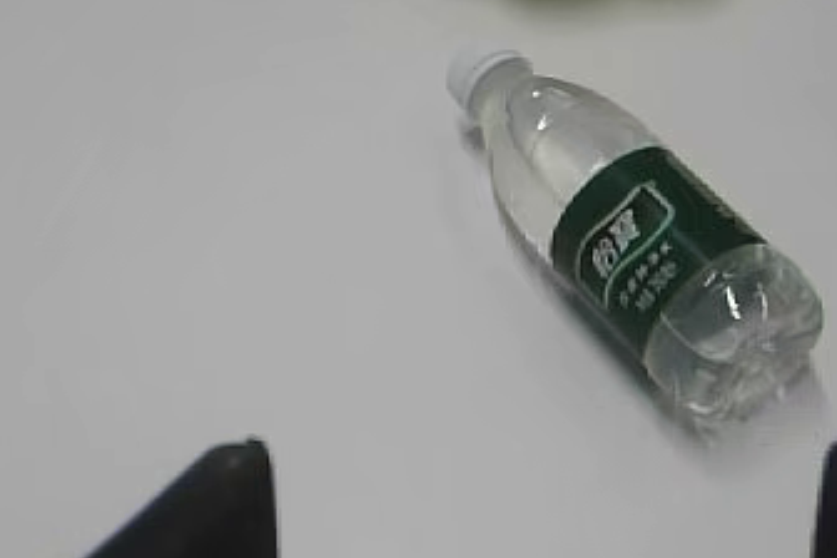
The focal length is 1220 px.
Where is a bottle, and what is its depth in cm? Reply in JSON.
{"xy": [721, 317], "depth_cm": 38.1}
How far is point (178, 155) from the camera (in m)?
0.493
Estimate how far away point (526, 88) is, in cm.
46.2
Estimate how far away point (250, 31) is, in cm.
54.8
